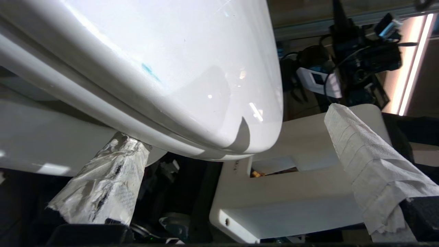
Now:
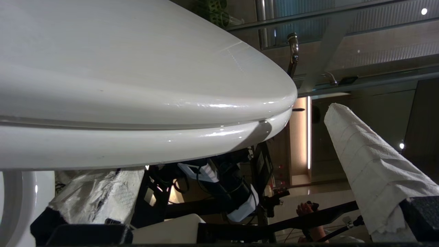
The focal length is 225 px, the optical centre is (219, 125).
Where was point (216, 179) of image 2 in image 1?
[338, 91]
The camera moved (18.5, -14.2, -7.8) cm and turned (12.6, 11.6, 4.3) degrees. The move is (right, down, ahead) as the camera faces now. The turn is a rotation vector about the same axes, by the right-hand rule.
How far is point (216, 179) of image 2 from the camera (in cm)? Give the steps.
In image 1: (338, 91)
Lens distortion: small
Corrected for the turn = (338, 91) rotated by (-12.6, -11.6, -4.3) degrees = (283, 135)
Shift in x = 283 − 216 = 67 px
Pixels from centre = 283 − 219 = 64 px
Depth = (focal length × move right − pixels from centre × move ahead) ÷ shift = (225 × 18.5 − 64 × (-7.8)) ÷ 67 = (4162.5 − (-499.2)) ÷ 67 = 4661.7 ÷ 67 = 69.6 cm
